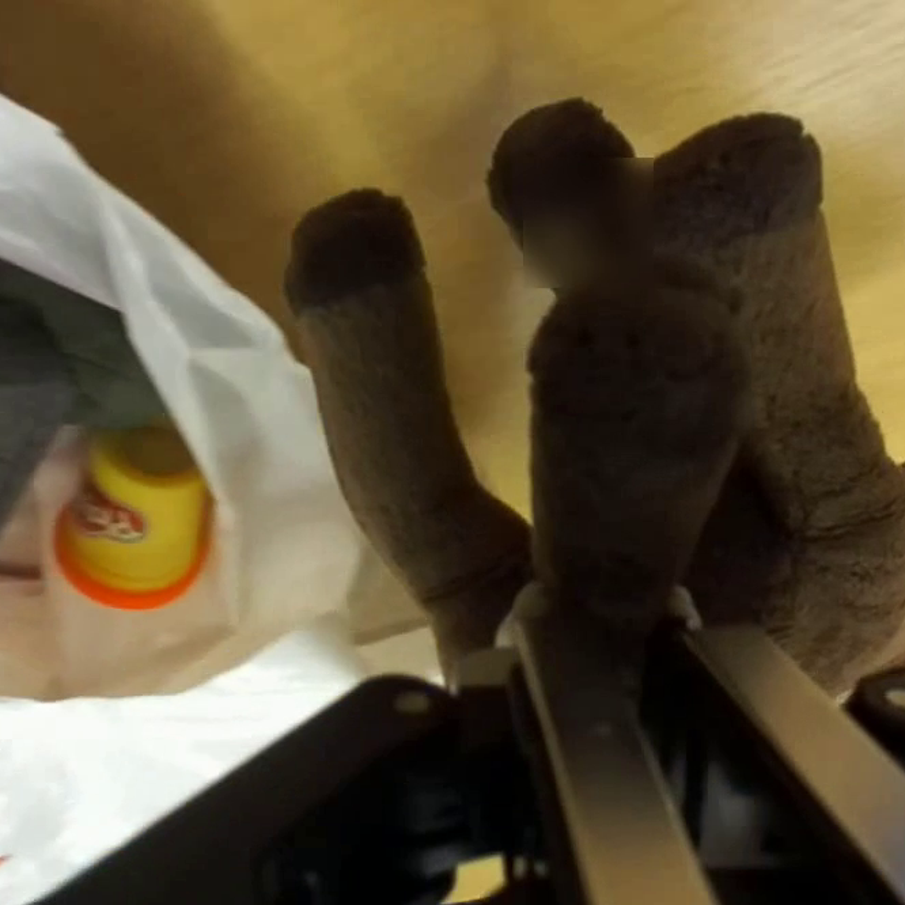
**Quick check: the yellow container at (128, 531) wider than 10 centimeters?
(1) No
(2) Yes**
1

